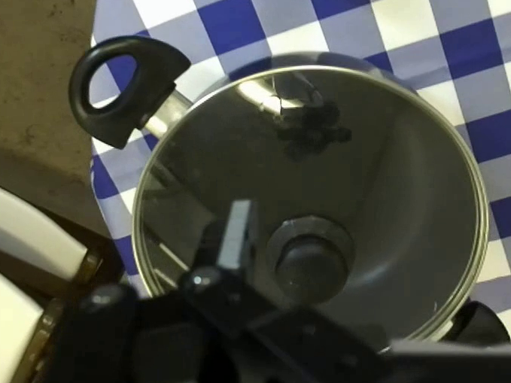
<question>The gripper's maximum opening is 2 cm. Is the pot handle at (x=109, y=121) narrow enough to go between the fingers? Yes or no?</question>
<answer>no</answer>
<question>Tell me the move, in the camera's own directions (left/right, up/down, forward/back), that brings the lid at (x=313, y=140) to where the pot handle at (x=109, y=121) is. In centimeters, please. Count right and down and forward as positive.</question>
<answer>(-13.7, -1.2, -0.9)</answer>
